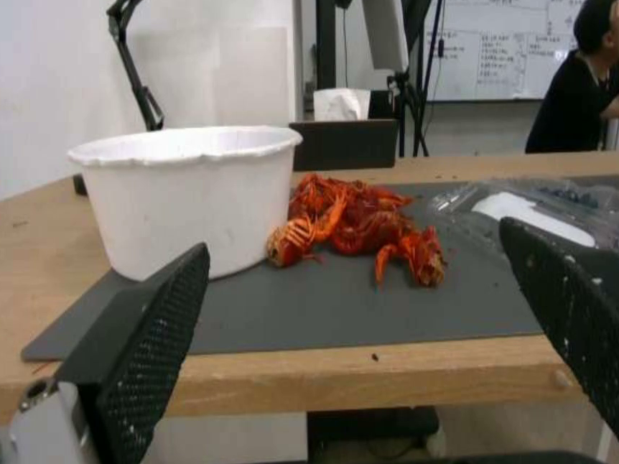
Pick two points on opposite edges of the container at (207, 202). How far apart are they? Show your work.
Actual size ≈ 17.8 cm
Edges: (92, 205), (287, 200)
Size in pixels = √((287 - 92)² + (205 - 200)²) = 195 px
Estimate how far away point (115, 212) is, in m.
0.300
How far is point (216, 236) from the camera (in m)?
0.311
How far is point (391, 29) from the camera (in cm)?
136.2
